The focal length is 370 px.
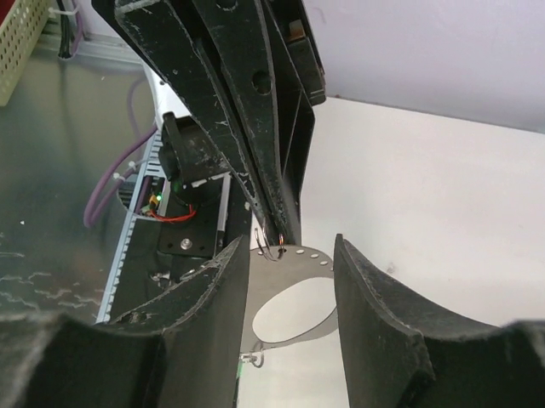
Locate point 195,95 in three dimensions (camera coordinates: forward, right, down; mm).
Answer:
(149, -31, -43)

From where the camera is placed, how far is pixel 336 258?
0.133 m

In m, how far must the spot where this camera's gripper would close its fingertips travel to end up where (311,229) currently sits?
0.384

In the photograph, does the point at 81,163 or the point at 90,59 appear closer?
the point at 81,163

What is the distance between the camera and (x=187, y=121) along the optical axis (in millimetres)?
403

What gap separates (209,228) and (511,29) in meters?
0.619

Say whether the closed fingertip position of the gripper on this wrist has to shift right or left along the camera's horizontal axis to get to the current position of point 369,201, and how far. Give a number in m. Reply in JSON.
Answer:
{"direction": "right", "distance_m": 0.145}

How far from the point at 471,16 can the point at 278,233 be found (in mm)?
639

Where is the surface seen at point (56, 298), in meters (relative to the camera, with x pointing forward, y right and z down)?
(0.428, -0.244, 0.108)

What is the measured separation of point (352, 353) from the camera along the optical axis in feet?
0.324

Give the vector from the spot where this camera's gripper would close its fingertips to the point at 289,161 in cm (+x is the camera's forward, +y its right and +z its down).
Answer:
(3.8, 0.1, -3.8)

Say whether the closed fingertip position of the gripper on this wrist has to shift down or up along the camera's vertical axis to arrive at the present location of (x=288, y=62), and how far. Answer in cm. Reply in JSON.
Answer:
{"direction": "up", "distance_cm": 8.1}

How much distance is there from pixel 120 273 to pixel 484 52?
0.712 m

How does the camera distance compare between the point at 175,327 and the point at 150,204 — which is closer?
the point at 175,327

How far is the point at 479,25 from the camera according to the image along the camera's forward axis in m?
0.613

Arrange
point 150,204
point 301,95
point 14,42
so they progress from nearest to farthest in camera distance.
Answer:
1. point 301,95
2. point 150,204
3. point 14,42

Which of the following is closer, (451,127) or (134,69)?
(134,69)

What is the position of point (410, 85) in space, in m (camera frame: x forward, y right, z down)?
(0.731, 0.281, -0.242)

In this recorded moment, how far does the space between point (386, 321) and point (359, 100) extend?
0.764 metres

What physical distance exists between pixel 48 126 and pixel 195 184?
0.869ft

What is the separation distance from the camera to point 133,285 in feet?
1.467

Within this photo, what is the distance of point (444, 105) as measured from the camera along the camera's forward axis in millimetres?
768

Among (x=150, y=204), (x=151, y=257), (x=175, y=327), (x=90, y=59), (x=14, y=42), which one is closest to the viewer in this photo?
(x=175, y=327)

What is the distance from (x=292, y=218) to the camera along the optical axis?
0.569 ft

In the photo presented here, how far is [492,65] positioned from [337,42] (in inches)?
12.11

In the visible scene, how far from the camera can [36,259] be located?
44.7cm

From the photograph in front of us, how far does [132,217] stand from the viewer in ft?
1.628
